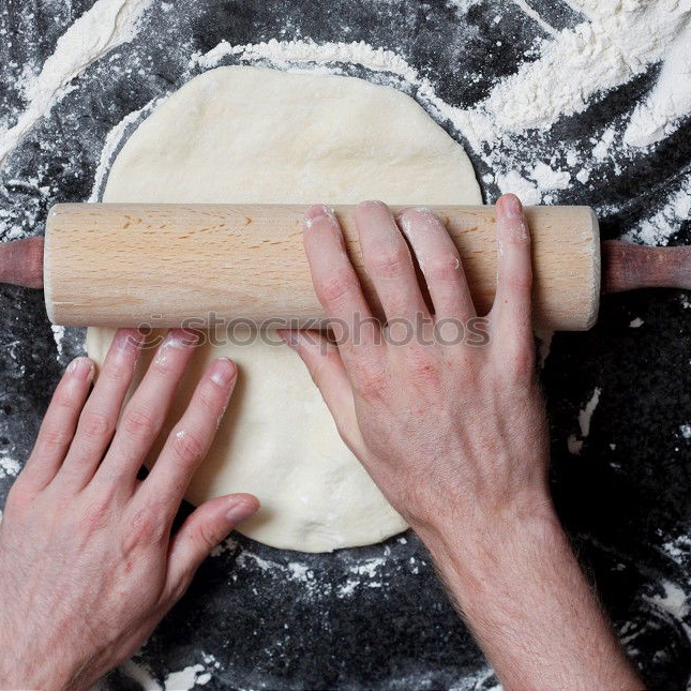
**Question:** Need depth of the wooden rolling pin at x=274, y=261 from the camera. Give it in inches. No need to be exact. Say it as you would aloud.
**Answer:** Nineteen inches

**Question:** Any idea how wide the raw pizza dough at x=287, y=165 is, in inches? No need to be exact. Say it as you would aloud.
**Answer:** Eight inches

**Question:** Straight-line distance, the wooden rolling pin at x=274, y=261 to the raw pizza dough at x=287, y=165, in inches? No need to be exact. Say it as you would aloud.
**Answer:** Three inches

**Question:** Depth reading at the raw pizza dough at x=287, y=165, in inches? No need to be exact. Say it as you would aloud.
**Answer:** Twenty-one inches

